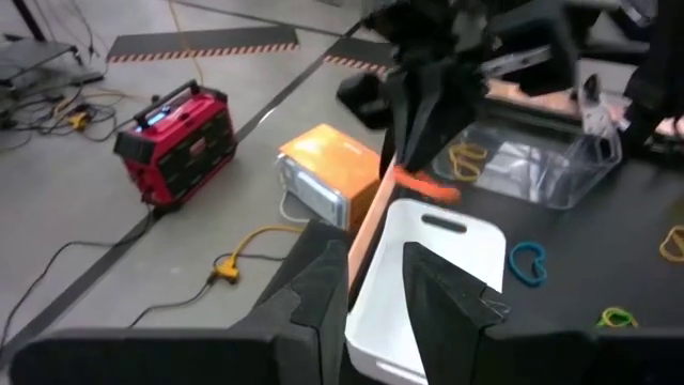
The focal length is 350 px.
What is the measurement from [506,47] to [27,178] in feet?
7.487

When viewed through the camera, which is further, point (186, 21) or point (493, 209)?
point (186, 21)

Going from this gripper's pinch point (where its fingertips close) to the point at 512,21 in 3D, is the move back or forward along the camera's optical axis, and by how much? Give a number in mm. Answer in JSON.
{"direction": "forward", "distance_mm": 106}

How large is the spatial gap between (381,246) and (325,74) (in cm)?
236.6

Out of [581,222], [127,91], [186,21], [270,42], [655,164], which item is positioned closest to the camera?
[581,222]

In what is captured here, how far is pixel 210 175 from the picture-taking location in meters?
1.739

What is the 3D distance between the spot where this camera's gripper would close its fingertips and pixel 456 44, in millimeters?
211

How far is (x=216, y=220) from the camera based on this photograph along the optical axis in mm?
1575

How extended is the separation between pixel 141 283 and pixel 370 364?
1.337 metres

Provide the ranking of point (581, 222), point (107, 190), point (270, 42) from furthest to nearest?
1. point (270, 42)
2. point (107, 190)
3. point (581, 222)

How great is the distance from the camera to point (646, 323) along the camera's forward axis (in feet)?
1.360

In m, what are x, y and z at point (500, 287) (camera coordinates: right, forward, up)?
(0.158, 0.350, -0.093)

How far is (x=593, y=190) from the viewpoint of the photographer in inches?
22.51

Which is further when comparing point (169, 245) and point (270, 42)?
point (270, 42)

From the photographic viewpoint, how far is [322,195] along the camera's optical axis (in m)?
1.473

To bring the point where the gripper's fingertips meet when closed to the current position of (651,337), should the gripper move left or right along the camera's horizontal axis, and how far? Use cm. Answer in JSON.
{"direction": "right", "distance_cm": 2.2}

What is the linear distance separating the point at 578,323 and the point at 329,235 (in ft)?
1.957

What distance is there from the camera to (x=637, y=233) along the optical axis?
0.511 m

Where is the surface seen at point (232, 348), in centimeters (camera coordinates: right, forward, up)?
(-1.1, 3.5, -1.6)

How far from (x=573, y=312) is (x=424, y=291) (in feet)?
1.451

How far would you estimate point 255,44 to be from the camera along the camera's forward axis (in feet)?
9.479

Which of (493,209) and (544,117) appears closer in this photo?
(493,209)

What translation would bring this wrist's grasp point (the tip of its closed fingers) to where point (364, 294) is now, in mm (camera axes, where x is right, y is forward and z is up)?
(11, 257, -85)

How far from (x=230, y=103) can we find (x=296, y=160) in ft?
3.343

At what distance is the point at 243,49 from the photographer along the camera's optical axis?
2.818 meters

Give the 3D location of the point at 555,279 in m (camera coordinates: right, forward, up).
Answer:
(0.278, 0.453, -0.111)

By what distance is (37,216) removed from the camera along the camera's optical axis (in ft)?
5.145
